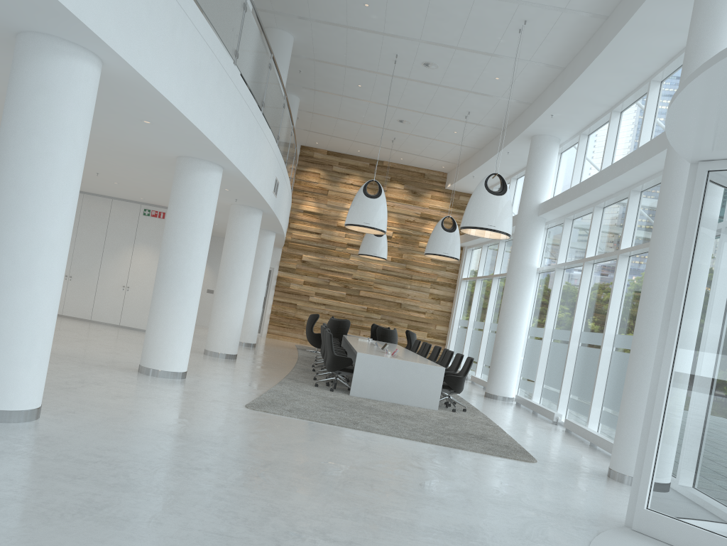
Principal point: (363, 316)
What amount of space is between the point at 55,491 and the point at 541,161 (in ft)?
42.6

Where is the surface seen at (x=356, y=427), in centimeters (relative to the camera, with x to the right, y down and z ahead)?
(-8, 134, 761)

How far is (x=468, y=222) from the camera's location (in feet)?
34.3

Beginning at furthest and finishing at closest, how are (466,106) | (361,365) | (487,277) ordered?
(487,277) > (466,106) > (361,365)

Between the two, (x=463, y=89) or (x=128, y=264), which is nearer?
(x=463, y=89)

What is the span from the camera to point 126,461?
4631mm

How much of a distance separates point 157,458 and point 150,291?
11.2 meters

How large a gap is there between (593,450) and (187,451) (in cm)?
645

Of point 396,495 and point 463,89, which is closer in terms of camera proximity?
point 396,495

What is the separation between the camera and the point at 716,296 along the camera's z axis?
5.03 meters

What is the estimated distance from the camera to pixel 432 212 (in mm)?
21764

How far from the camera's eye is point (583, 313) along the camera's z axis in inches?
476

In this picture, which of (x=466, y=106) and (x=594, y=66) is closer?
(x=594, y=66)

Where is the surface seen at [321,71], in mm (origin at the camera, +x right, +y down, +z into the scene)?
(-956, -5637, 14491)

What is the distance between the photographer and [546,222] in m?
14.9

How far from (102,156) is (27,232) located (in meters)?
5.56

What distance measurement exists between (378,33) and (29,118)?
28.0 feet

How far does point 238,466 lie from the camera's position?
505cm

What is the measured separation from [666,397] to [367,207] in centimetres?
828

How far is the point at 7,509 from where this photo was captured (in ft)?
11.1

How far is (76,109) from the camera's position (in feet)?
16.9

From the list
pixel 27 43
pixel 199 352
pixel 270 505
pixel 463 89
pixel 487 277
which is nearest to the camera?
pixel 270 505

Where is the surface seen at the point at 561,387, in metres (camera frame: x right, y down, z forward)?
(3.82, 1.36, 12.15)
